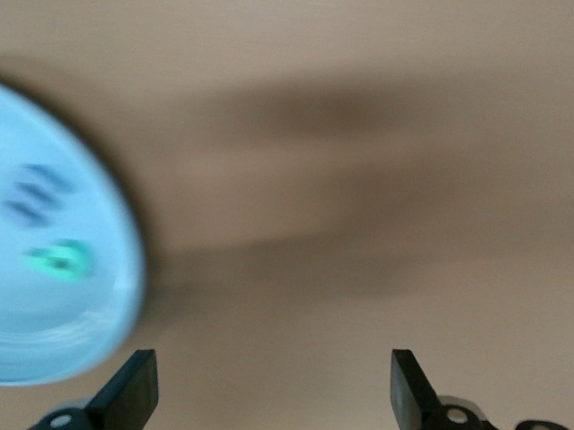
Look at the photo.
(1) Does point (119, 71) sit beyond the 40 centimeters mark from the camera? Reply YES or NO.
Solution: NO
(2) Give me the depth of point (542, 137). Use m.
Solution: around 0.206 meters
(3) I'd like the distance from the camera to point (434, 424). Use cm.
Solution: around 10.1 centimeters
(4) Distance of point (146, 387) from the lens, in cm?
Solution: around 14.2 centimeters
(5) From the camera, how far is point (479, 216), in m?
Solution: around 0.226 meters
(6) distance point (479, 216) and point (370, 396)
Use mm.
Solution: around 153 millimeters
